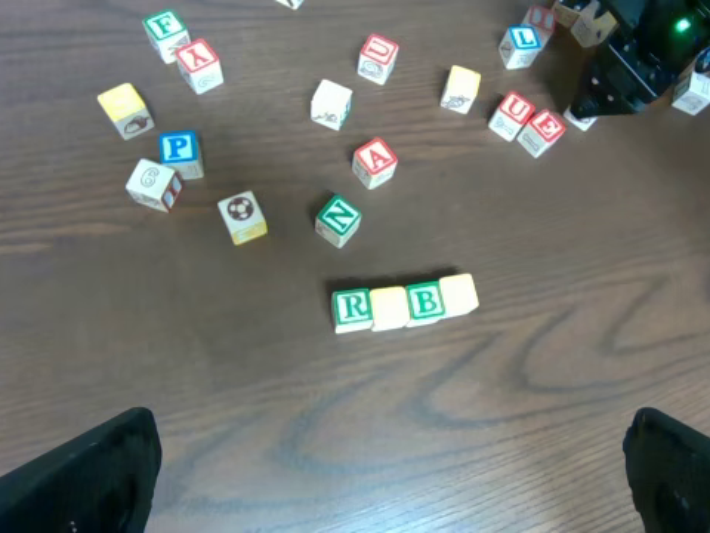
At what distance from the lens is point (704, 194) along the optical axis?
0.498 meters

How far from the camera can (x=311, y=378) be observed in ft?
1.319

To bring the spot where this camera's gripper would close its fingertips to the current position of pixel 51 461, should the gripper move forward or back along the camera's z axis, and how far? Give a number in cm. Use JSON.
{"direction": "back", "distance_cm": 1.9}

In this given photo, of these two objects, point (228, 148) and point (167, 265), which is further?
point (228, 148)

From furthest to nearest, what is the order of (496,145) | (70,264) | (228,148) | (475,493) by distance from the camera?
(496,145) → (228,148) → (70,264) → (475,493)

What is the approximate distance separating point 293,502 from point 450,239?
0.262m

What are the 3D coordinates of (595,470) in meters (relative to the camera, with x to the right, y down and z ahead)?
(0.208, 0.176, 0.400)

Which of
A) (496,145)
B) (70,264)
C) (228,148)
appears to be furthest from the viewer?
(496,145)

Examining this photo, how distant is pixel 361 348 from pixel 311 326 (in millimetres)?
47

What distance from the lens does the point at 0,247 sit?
0.411 meters

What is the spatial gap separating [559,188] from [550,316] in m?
0.136

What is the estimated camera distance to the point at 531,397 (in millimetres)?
414

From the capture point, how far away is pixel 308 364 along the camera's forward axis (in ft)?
1.329

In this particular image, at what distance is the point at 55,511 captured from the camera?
0.243 ft

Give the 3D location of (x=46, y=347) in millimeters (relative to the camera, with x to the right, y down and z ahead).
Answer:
(-241, 63, 391)

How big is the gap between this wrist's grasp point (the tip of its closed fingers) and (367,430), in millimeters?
315

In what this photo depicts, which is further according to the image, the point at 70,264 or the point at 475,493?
the point at 70,264

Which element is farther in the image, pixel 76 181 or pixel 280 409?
pixel 76 181

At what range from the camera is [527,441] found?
0.402m

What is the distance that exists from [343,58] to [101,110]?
23.8 cm

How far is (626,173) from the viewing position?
496 mm

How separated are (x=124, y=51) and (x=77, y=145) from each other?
4.31 inches

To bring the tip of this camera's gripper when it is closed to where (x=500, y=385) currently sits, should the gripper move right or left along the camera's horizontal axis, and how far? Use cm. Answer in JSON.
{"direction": "right", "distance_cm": 12.3}

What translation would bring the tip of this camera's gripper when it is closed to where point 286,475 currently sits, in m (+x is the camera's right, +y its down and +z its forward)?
(-0.059, 0.129, 0.283)

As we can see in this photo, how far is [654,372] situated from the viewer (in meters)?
0.432

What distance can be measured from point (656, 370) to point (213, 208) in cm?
43.6

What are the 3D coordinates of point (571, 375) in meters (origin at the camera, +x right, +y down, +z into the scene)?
(0.197, 0.099, 0.423)
